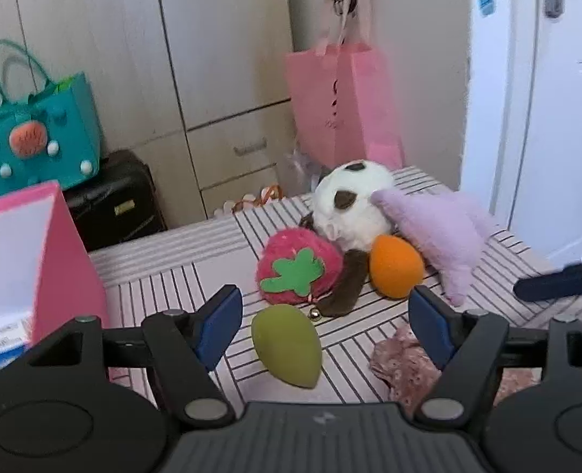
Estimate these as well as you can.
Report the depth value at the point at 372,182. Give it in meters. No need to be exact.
0.31 meters

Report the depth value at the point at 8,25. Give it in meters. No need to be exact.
0.66 meters

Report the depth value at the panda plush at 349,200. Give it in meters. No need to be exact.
0.31 meters

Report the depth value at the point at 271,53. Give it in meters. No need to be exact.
1.02 meters

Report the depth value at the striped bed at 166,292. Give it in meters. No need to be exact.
0.32 meters

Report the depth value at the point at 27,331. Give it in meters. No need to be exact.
0.26 meters

